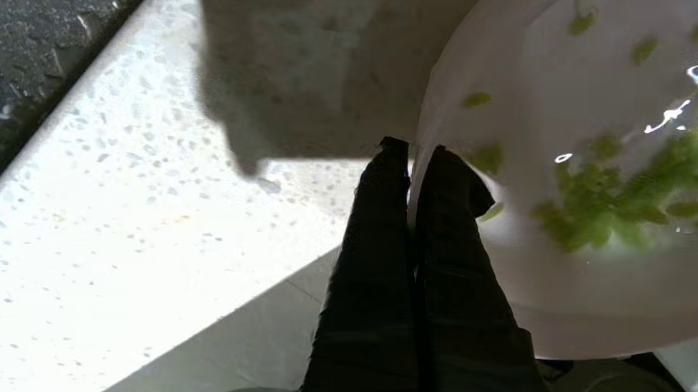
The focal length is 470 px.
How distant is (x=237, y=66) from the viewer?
0.430 ft

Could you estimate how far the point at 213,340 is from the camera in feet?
0.713

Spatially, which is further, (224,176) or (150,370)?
(150,370)

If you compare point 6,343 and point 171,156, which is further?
point 6,343

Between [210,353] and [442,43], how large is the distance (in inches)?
7.04

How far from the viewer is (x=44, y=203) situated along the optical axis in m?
0.163

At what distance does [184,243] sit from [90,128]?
5.3 cm

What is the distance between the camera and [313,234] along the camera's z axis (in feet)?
0.566

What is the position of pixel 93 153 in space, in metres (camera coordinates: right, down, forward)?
(-0.082, -0.013, 0.151)

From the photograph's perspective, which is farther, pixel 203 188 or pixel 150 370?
pixel 150 370

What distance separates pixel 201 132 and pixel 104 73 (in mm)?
30

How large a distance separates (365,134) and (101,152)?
0.277ft

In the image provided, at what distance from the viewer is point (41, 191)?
159 millimetres

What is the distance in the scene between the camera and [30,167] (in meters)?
0.152

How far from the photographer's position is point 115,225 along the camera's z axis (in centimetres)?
17.0

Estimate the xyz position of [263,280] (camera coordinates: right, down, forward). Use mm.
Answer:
(-34, 34, 189)

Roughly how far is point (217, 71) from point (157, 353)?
0.504ft

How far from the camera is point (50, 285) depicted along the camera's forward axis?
191mm

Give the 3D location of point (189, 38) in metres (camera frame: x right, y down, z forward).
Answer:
(-0.043, -0.042, 0.127)

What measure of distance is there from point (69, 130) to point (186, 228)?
5.0 cm

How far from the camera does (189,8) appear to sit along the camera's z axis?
0.121 metres
